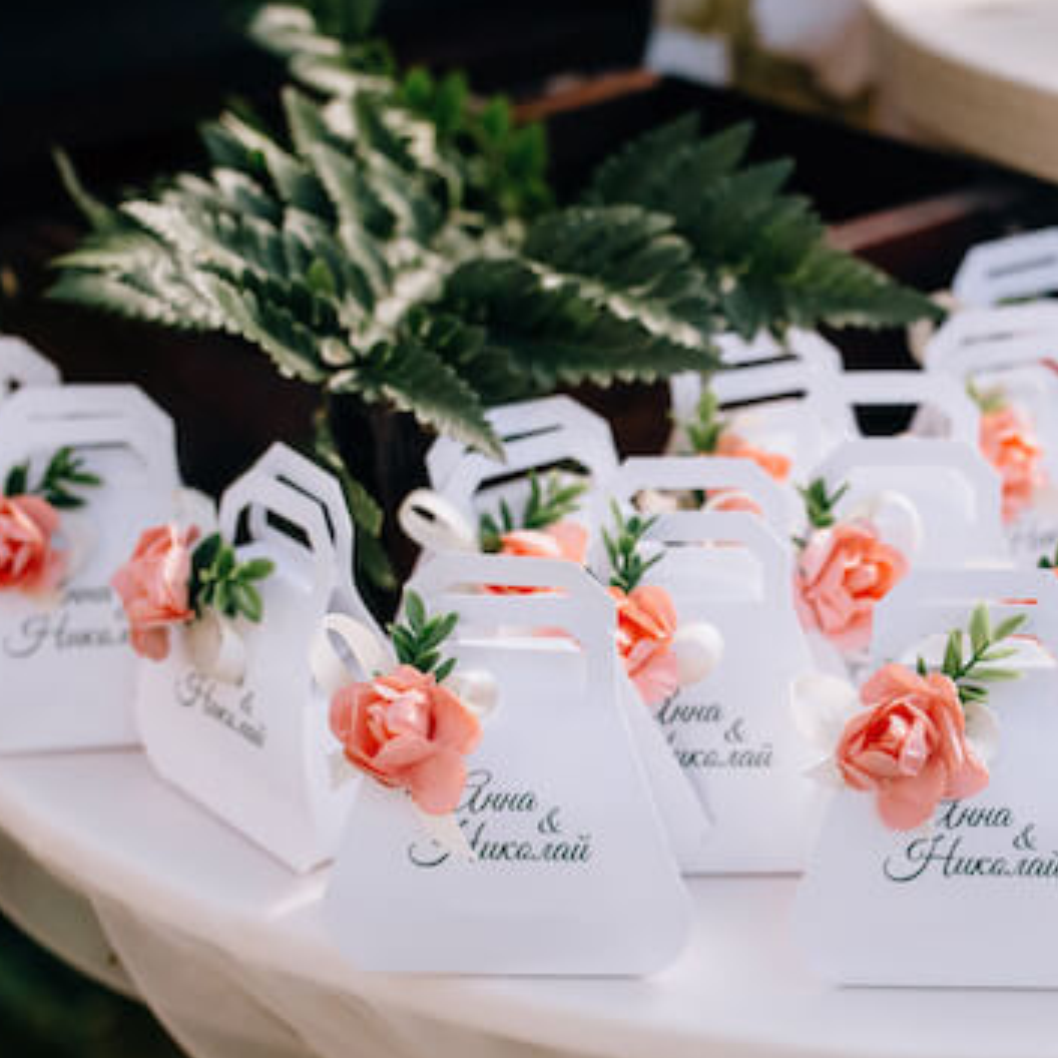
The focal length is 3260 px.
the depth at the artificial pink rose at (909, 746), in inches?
28.6 inches
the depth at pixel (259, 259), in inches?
32.8 inches
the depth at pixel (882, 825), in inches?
29.3 inches
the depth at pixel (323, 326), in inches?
32.8 inches
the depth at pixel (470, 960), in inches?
29.6 inches
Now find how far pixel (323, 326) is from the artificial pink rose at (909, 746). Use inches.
8.5 inches
